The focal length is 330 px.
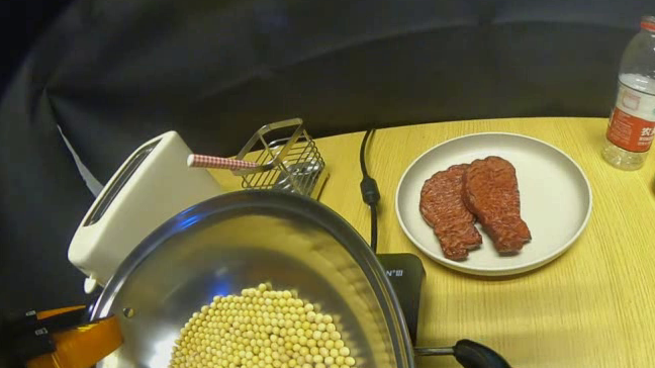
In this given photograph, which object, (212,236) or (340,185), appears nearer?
(212,236)

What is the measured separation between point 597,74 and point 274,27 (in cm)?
46.3

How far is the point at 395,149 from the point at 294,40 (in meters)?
0.238

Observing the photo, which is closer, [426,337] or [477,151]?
[426,337]

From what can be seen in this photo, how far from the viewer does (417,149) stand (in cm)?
43.8

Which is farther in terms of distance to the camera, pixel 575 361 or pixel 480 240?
pixel 480 240

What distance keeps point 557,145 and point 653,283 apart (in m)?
0.245

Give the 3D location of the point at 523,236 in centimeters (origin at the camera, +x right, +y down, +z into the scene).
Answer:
(17.8, 5.1, 25.5)

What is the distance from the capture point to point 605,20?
0.265 metres

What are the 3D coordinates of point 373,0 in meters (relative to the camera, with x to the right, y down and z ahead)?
(0.030, -0.277, 0.369)

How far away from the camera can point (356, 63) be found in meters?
0.439

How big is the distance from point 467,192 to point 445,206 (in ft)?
0.092

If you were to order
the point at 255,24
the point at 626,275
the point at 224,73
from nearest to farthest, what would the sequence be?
the point at 626,275
the point at 255,24
the point at 224,73

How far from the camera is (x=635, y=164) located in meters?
0.258

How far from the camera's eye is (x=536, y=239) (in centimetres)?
25.7

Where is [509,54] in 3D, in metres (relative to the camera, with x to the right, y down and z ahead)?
(0.223, -0.217, 0.366)

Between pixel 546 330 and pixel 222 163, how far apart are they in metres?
0.371

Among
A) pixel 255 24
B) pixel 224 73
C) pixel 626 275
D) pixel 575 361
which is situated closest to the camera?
pixel 575 361

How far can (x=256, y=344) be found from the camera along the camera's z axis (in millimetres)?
197

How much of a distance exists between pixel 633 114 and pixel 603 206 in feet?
0.418

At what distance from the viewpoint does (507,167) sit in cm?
32.1

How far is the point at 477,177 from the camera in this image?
12.24 inches

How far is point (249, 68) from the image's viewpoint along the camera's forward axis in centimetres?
46.9
